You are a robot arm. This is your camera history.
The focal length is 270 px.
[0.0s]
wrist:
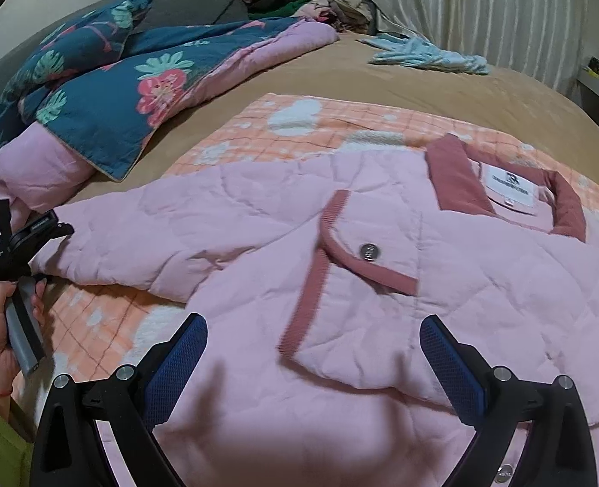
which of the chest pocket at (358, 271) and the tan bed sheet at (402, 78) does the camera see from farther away the tan bed sheet
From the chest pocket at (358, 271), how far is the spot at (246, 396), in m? approximately 0.109 m
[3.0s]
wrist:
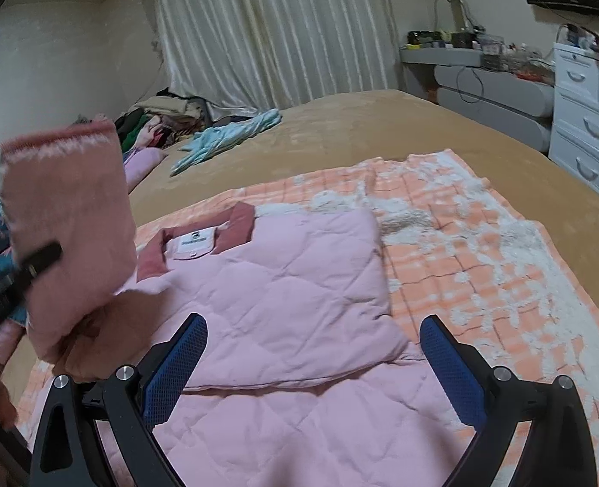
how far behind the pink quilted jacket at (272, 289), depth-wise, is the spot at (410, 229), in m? approximately 0.071 m
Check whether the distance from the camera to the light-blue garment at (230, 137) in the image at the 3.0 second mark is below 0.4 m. no
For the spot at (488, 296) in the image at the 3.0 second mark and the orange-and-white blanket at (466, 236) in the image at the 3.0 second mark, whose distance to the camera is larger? the orange-and-white blanket at (466, 236) in the image at the 3.0 second mark
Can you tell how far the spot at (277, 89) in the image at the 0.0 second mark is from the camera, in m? approximately 0.560 m
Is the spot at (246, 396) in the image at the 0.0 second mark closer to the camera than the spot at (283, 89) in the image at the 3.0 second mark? yes
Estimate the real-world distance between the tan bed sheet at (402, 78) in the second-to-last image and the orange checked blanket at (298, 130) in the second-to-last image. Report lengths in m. approximately 0.407 m
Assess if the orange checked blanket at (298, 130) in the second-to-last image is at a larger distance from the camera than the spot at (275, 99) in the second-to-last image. no
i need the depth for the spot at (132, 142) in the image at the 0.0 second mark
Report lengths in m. approximately 0.407 m
